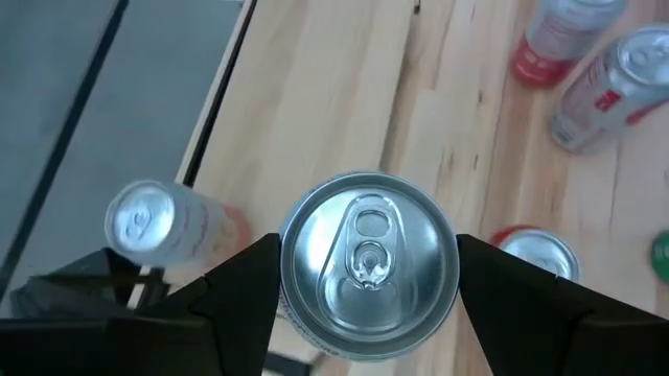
Turning the picture a quarter turn counterclockwise, is the silver can at (170, 229) then above or below the red can at (568, 25)? Answer in JSON.
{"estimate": "below"}
Say someone nudges the silver can at (170, 229) straight away from the middle of the picture. Would it slide right or left? Answer in JSON.
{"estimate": "left"}
